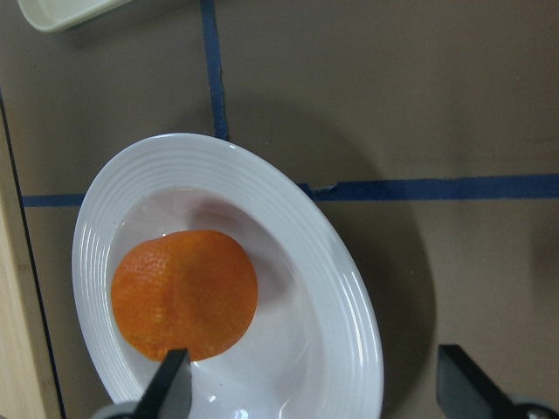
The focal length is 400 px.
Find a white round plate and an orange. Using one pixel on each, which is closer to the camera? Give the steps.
White round plate: at (306, 361), depth ≈ 22.7 cm
Orange: at (185, 285), depth ≈ 19.1 cm
Compare the depths: 19.1 < 22.7
Answer: orange
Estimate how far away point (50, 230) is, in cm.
35.5
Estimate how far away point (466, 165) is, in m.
0.18
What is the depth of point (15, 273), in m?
0.38
